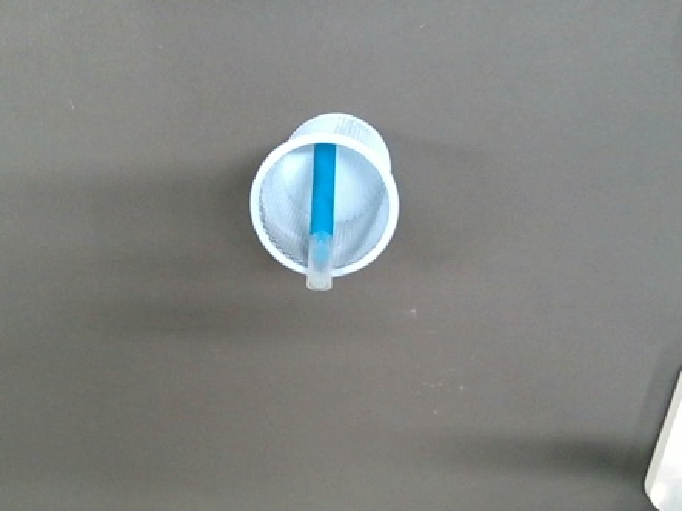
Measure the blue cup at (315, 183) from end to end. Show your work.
True span ≈ 9.0 cm
Endpoints: (278, 144), (380, 253)
Apparent span = √((380 − 278)² + (253 − 144)²) = 149 px
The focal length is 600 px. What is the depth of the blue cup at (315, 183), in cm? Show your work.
Depth = focal length × true span / apparent span = 600 × 9.0 / 149 = 36.2 cm
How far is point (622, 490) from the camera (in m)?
0.560
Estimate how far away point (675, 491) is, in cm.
51.9
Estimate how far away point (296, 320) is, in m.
0.513
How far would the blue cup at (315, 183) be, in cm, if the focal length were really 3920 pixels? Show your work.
Depth = focal length × true span / apparent span = 3920 × 9.0 / 149 = 236.8 cm
